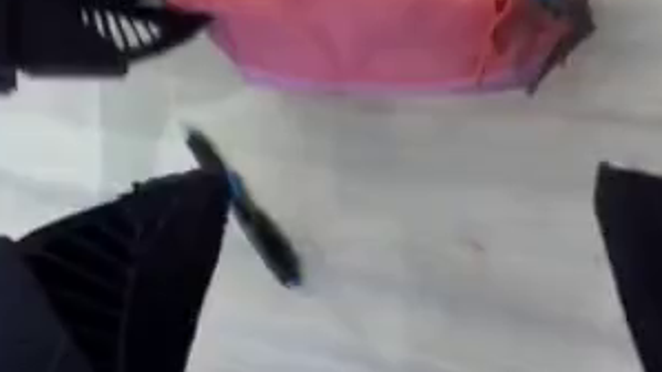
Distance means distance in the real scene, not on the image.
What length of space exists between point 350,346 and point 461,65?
0.624 ft

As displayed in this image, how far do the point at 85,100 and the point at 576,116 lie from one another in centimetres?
39.5

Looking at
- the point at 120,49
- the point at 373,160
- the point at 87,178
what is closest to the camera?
the point at 120,49

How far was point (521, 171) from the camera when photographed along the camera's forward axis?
1.414ft

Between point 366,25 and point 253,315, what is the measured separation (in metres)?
0.223

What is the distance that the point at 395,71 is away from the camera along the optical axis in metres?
0.428

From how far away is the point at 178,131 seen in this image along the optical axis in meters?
0.584

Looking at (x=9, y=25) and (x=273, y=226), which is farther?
(x=273, y=226)

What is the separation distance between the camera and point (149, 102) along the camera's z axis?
1.978 ft

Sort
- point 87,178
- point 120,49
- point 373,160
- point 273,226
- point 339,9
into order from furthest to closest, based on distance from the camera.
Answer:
point 87,178 > point 273,226 > point 373,160 > point 120,49 > point 339,9

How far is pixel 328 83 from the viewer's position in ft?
1.536

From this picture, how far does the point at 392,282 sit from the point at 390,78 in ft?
0.402

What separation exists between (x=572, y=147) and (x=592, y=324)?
0.091 metres

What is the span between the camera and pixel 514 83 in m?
0.420

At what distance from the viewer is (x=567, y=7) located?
40.5 centimetres

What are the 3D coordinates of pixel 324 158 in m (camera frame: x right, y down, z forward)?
(-0.004, -0.018, 0.508)

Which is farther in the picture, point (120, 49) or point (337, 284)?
point (337, 284)

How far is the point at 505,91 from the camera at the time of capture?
1.431 ft

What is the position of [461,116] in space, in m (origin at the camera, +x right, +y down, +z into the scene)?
(0.074, -0.040, 0.452)

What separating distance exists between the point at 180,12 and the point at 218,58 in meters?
0.107

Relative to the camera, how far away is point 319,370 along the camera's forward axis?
0.510 meters

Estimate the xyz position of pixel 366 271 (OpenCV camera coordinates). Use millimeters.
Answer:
(22, 51, 490)

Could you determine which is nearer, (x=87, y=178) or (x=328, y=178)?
(x=328, y=178)
